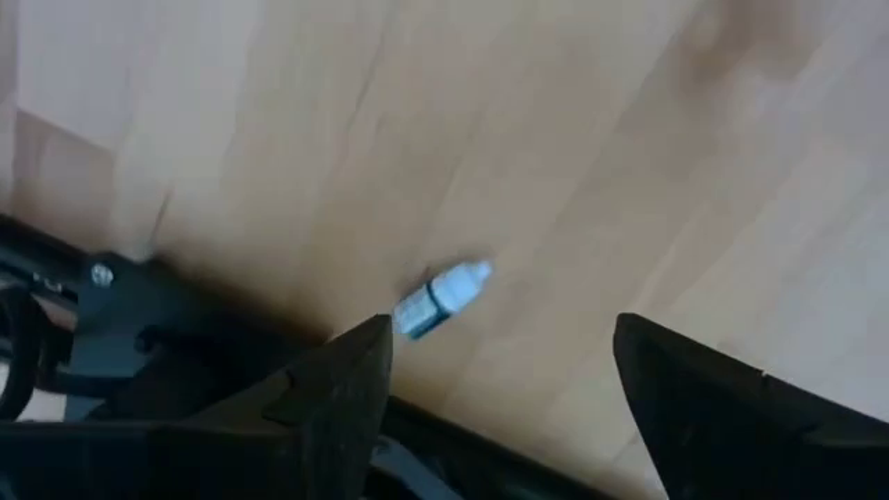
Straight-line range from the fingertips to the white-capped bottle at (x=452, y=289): 3 inches.
